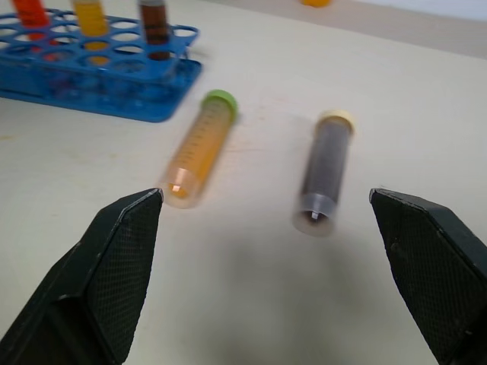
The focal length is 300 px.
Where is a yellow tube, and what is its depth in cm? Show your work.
Location: (188, 171)
Opposite edges: (183, 141), (216, 157)
Size in the image = √((216 - 183)² + (157 - 141)²) = 37 px
Actual size ≈ 2.8 cm
Distance = focal length × actual size / size in the image = 300 × 2.8 / 37 = 22.7 cm
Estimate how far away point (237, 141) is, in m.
0.268
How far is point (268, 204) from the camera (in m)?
0.220
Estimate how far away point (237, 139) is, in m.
0.270
